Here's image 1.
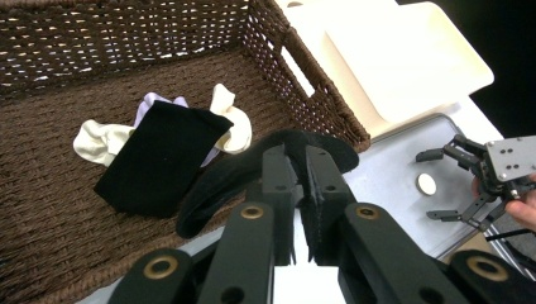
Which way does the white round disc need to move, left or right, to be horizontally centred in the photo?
Left.
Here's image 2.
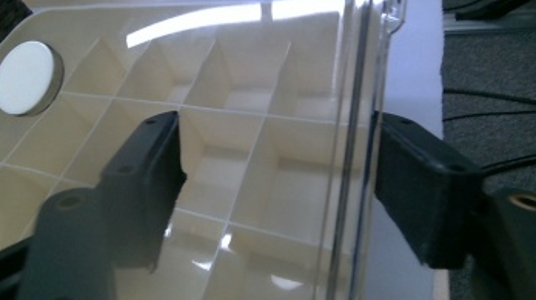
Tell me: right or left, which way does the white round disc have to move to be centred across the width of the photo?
Right.
